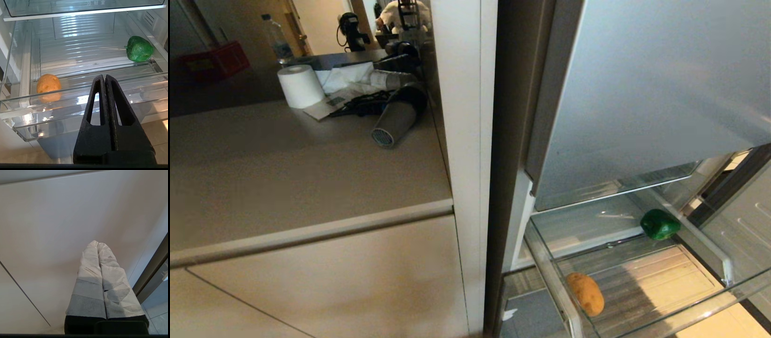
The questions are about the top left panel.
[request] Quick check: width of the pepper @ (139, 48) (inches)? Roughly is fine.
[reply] 3 in
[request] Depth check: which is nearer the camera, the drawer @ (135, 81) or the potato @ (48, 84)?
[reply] the drawer
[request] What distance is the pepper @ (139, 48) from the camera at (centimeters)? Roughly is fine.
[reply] 46 cm
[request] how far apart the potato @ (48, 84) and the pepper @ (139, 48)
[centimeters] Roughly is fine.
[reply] 29 cm
